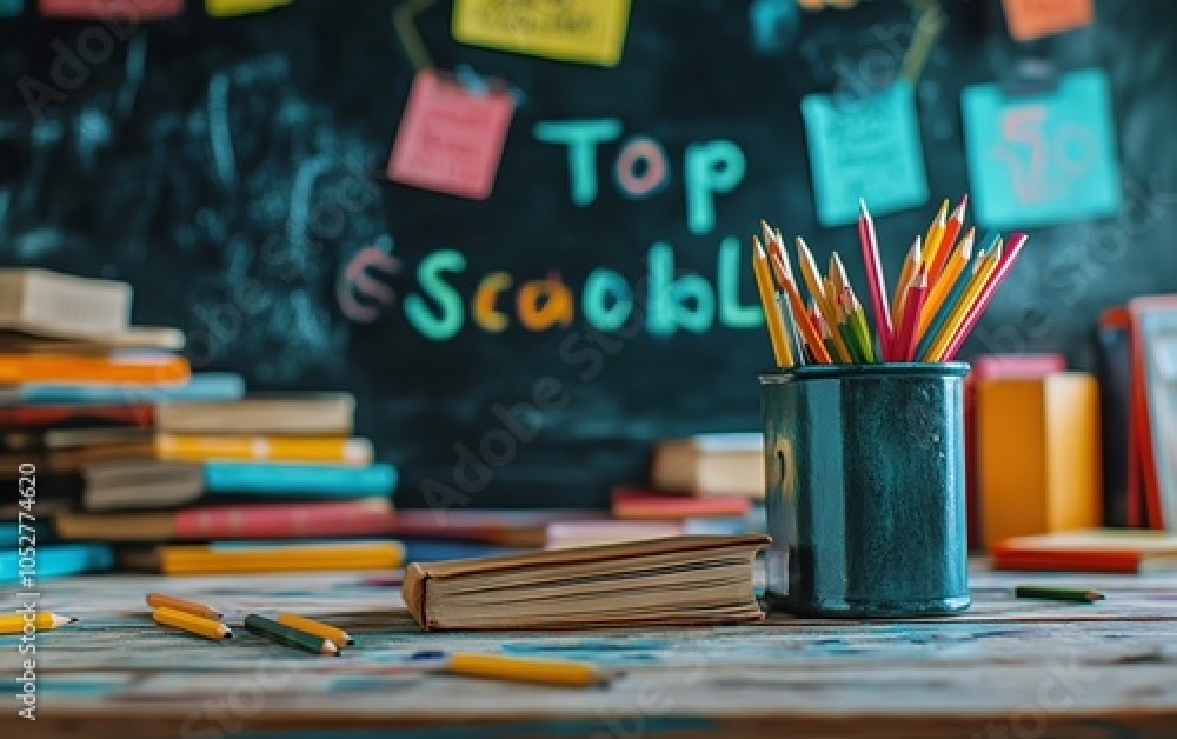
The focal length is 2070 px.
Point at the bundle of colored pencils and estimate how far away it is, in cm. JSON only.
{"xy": [898, 316], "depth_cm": 89.5}
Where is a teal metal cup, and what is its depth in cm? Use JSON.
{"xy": [867, 490], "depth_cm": 87.8}
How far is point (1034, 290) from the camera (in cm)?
128.0
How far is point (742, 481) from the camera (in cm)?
119.0
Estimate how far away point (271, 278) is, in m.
1.257
